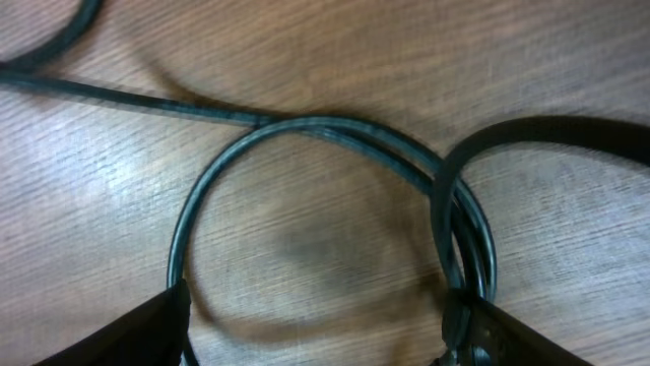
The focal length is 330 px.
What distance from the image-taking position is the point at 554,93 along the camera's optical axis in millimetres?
110

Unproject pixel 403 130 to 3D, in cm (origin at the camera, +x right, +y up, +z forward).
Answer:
(2.9, 1.8, 11.6)

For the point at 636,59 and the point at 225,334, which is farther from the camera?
the point at 225,334

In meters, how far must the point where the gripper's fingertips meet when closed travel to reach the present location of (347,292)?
0.039

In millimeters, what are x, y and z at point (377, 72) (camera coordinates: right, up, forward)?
(19, 37, 112)

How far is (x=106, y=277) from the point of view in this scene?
13.7 centimetres

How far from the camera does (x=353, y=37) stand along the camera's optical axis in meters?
0.110

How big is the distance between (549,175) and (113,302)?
0.180 meters

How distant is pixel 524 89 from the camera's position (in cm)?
11.0

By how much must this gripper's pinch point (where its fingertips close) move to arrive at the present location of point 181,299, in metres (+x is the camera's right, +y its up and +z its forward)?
(-0.038, 0.003, -0.006)

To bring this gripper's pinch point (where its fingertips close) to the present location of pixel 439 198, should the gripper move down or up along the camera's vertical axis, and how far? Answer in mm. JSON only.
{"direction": "up", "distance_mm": 29}

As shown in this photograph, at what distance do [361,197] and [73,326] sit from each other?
13.9cm

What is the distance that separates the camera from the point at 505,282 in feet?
0.412

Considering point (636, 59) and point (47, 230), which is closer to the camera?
point (636, 59)

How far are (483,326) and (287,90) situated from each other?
0.091 metres

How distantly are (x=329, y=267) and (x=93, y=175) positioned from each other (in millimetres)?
99

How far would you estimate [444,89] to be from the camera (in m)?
0.112

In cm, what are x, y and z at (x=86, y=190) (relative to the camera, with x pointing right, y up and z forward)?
(-9.3, -0.3, 12.9)

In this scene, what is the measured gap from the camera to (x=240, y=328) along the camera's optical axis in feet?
0.453

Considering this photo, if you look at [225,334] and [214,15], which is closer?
[214,15]

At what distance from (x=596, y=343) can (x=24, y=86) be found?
240 millimetres

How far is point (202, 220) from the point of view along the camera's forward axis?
0.129 meters

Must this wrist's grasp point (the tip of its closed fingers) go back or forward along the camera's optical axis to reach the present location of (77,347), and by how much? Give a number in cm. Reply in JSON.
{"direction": "back", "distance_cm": 3.5}

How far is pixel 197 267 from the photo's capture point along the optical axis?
0.437 feet
